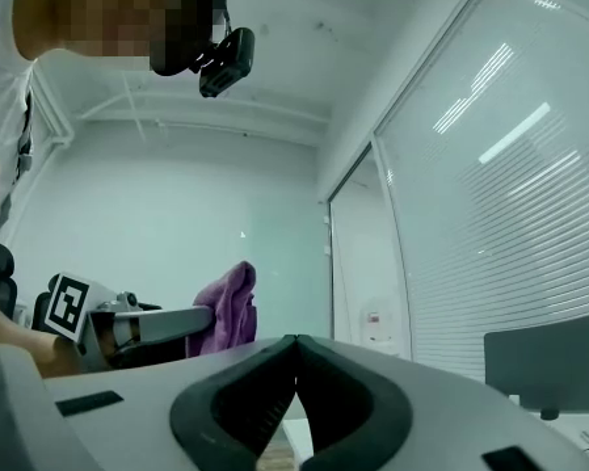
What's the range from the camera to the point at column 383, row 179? 1209 millimetres
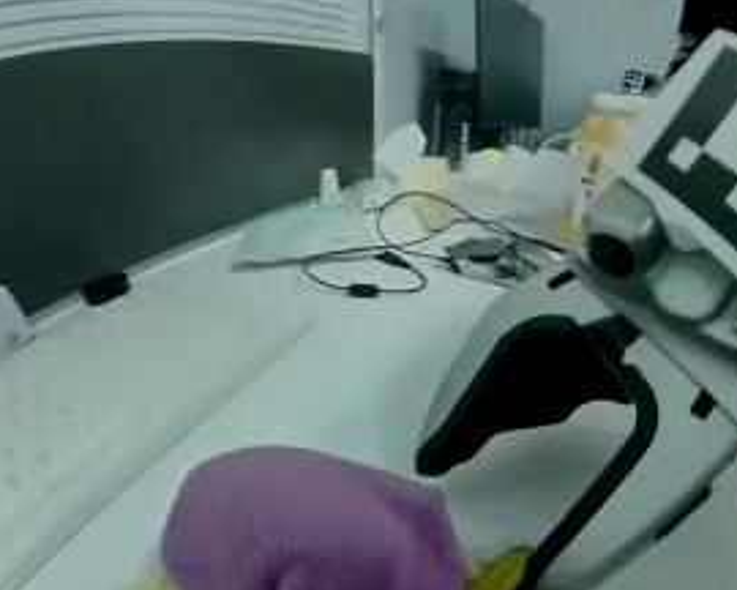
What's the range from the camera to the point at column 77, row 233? 381 millimetres
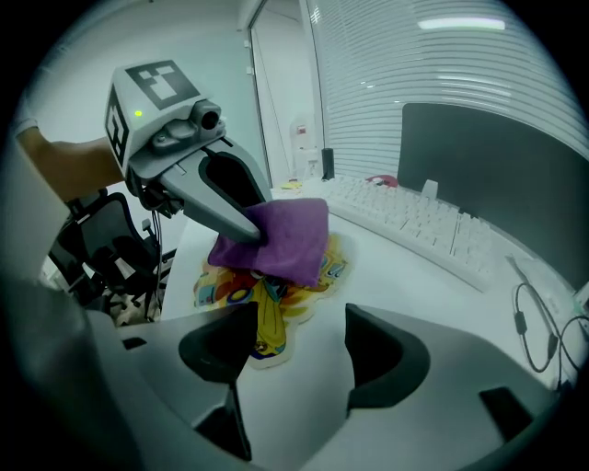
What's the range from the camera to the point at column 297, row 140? 1627 millimetres
